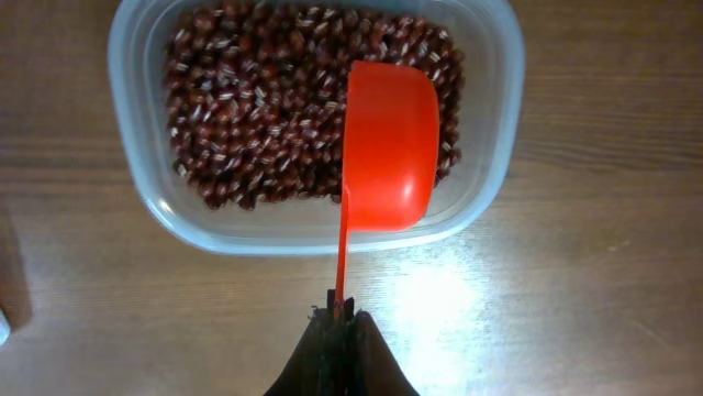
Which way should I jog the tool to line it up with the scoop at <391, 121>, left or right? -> Right.
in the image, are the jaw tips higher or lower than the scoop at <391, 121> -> Lower.
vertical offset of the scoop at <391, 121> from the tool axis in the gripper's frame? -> Up 49 mm.
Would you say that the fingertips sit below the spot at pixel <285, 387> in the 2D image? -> No.
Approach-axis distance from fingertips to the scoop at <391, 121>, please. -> Approx. 28 mm.
